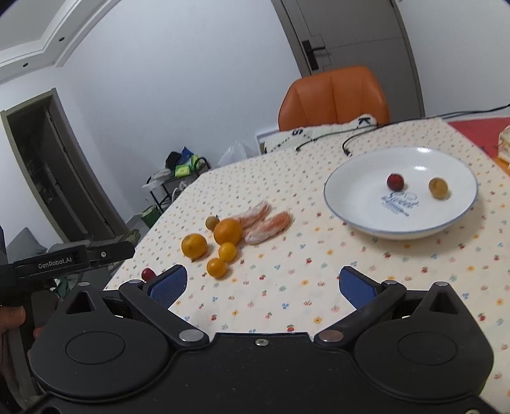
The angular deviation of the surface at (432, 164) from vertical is 46°.
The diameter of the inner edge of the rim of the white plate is 190 mm.
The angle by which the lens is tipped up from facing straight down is 62°.
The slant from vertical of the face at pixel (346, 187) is 45°.
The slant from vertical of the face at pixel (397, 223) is 89°.
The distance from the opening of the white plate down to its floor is 33 mm.
